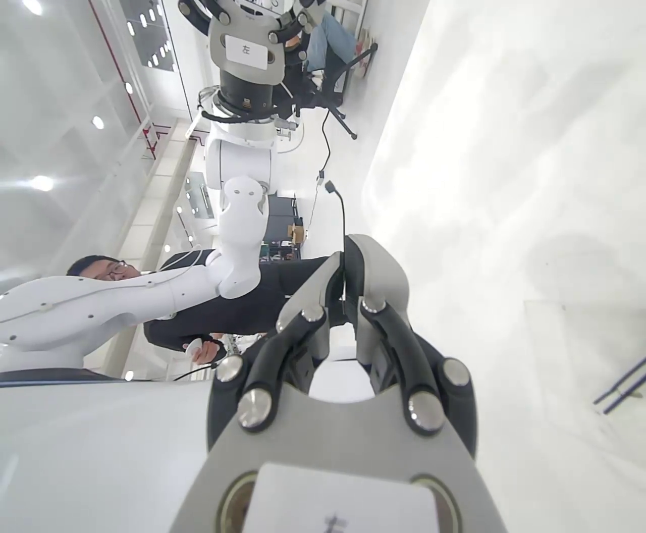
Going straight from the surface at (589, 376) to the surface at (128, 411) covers 48 centimetres.
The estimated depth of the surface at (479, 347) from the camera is 26 centimetres.
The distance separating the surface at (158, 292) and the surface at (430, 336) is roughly 51 centimetres.
